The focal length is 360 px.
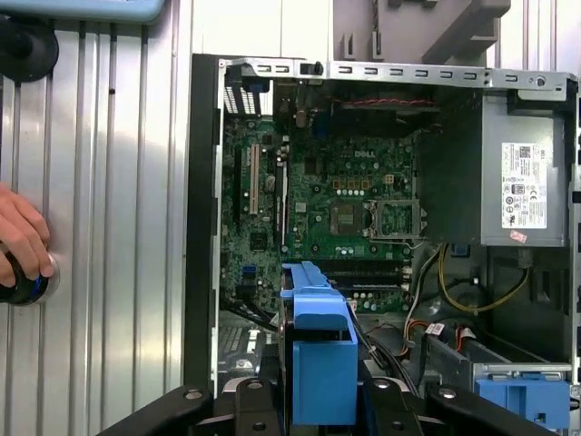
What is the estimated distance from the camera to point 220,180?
30.2 centimetres

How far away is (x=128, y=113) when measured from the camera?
470 millimetres

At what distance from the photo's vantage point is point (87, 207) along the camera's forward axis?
46.6 cm

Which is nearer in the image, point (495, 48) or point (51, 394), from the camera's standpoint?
point (51, 394)

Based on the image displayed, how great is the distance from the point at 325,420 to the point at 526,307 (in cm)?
36.7

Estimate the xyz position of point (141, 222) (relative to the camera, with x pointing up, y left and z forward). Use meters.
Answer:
(0.000, 0.192, 0.469)

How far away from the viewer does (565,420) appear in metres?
0.311

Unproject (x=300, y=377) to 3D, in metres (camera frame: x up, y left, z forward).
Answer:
(-0.049, -0.004, 0.114)

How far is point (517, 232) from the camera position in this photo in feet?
1.061

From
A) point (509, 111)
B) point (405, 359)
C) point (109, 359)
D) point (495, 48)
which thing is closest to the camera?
point (509, 111)

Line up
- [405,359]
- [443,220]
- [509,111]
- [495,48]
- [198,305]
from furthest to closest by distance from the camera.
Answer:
[495,48], [405,359], [443,220], [509,111], [198,305]

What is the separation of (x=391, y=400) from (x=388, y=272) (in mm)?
365

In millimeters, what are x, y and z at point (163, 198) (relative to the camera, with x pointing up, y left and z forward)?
(31, 163, 470)

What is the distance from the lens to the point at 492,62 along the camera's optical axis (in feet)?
1.615

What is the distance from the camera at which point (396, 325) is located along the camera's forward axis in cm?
46.5

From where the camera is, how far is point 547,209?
0.325 meters

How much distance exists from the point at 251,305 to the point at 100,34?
0.405m

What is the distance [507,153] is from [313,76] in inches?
7.47

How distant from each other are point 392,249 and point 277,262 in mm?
148

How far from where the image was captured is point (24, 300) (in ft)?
1.397

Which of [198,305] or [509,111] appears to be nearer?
[198,305]

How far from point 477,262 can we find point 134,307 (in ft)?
1.494

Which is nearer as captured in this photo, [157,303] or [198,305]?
[198,305]
